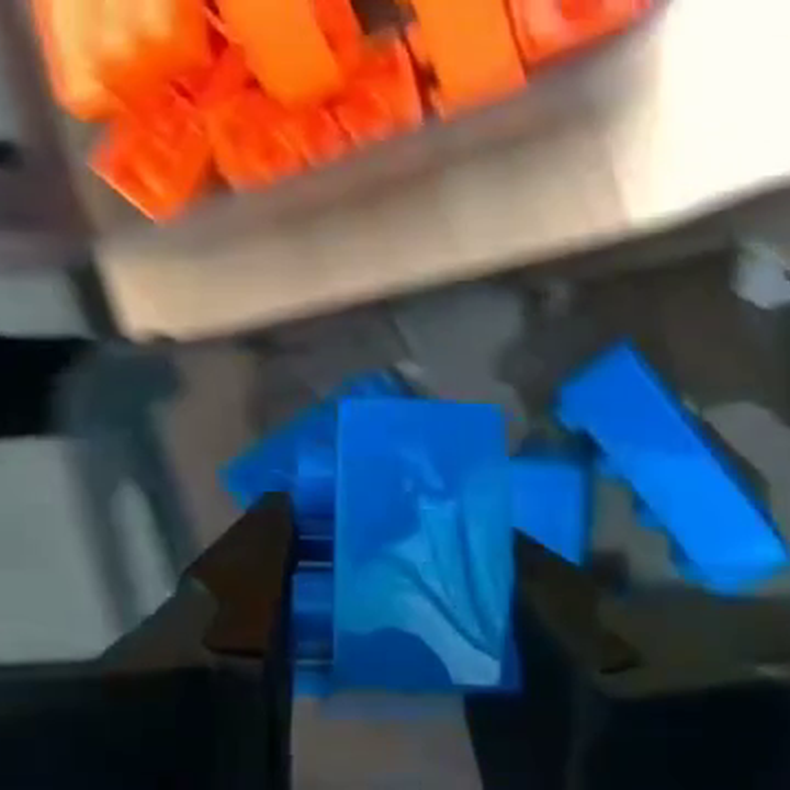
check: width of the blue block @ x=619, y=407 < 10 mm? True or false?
false

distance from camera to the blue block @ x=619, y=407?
0.178 m

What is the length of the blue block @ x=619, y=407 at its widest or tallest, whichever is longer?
0.067 m

